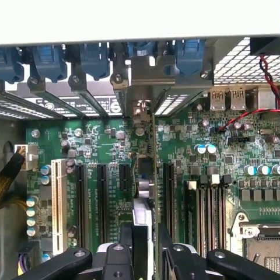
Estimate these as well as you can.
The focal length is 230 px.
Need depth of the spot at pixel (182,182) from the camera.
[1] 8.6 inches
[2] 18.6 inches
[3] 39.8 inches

1

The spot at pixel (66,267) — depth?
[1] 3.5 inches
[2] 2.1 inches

1

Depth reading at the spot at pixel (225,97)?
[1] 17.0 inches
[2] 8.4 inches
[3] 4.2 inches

2

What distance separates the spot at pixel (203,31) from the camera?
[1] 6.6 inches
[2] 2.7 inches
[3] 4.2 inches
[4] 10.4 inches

2

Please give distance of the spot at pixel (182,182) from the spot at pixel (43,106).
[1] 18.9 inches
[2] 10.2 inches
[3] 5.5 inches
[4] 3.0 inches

3

